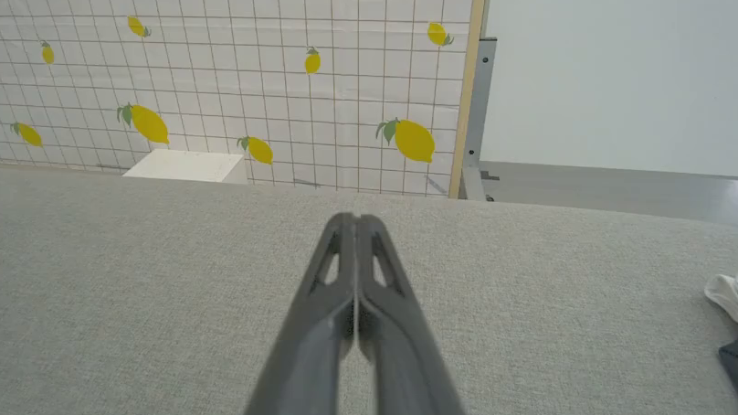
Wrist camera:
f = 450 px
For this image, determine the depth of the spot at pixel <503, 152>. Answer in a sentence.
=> Seen from the camera, the spot at pixel <503, 152> lies at a depth of 110.8cm.
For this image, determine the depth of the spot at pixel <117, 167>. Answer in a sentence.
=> Seen from the camera, the spot at pixel <117, 167> lies at a depth of 105.9cm.
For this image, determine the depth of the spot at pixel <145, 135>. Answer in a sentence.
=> Seen from the camera, the spot at pixel <145, 135> lies at a depth of 101.1cm.
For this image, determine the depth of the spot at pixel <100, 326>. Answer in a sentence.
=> Seen from the camera, the spot at pixel <100, 326> lies at a depth of 27.7cm.
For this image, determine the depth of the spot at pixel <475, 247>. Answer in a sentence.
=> Seen from the camera, the spot at pixel <475, 247> lies at a depth of 36.7cm.
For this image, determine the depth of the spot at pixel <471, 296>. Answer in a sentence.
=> Seen from the camera, the spot at pixel <471, 296> lies at a depth of 31.4cm.
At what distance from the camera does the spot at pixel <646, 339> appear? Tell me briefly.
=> The depth at the spot at pixel <646, 339> is 28.9cm.
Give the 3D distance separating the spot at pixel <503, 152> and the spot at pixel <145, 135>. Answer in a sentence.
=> Measured point to point, the spot at pixel <503, 152> and the spot at pixel <145, 135> are 85.2cm apart.
